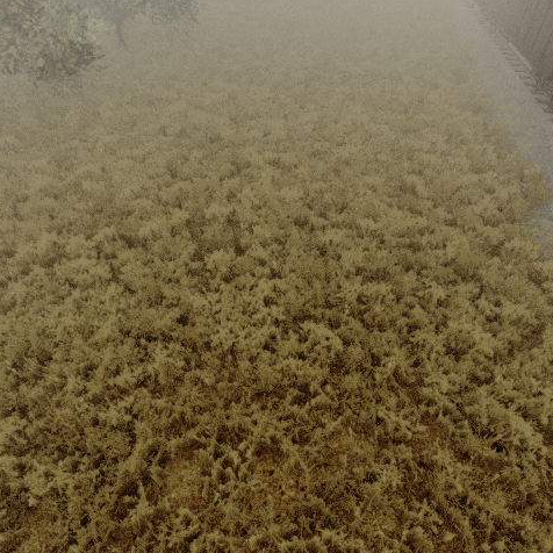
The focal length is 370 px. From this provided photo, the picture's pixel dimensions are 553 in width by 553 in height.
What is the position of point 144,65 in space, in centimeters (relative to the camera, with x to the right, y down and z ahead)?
(-675, -1084, 1833)

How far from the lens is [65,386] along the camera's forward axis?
20.4ft

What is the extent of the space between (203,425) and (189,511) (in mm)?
1030

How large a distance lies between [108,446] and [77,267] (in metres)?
3.97

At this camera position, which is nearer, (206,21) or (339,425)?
(339,425)

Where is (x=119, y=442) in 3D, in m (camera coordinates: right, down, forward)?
(-2.16, 2.25, 5.24)

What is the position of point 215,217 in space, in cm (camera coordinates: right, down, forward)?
(-153, -150, 925)

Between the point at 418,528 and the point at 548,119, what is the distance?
14.0 m

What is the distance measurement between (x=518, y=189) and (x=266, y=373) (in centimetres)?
817

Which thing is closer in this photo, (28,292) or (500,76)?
(28,292)

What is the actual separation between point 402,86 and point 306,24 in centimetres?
1342

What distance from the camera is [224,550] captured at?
15.6ft

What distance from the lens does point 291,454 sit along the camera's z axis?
5.26 meters

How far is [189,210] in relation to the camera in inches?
359

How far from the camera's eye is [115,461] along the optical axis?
17.1ft

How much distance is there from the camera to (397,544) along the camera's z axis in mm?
4610

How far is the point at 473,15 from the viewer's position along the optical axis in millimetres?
26701

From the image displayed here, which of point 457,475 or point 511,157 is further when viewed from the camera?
point 511,157

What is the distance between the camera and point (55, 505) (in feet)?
16.4

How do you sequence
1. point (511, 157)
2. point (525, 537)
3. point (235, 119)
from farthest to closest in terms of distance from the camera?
point (235, 119), point (511, 157), point (525, 537)

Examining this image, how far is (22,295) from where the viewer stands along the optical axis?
735 cm

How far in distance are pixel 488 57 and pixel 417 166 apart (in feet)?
44.2

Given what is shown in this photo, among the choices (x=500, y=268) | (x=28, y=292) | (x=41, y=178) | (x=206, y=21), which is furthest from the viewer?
(x=206, y=21)
